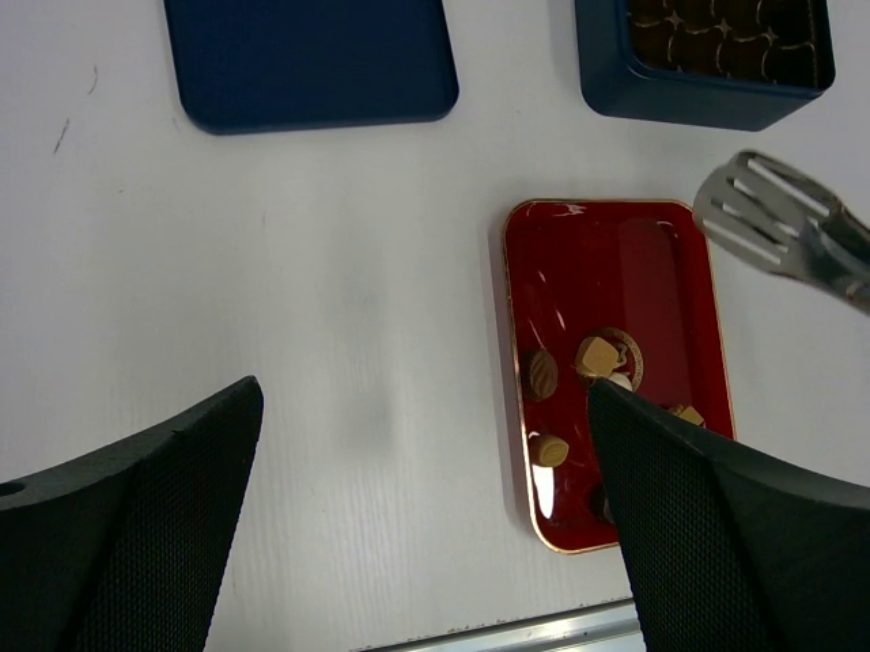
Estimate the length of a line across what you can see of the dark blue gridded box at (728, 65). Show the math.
Real size: about 19.3 cm
Edges: (581, 65), (833, 65)
Size in pixels = 833 - 581 = 252 px
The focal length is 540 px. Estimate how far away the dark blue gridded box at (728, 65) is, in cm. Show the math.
Depth = focal length * real size / size in pixels = 540 * 19.3 / 252 = 41.4 cm
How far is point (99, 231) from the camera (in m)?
0.31
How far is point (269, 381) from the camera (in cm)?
32.8
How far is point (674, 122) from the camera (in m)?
0.43
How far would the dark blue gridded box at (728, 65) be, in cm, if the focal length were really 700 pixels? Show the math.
Depth = focal length * real size / size in pixels = 700 * 19.3 / 252 = 53.6 cm
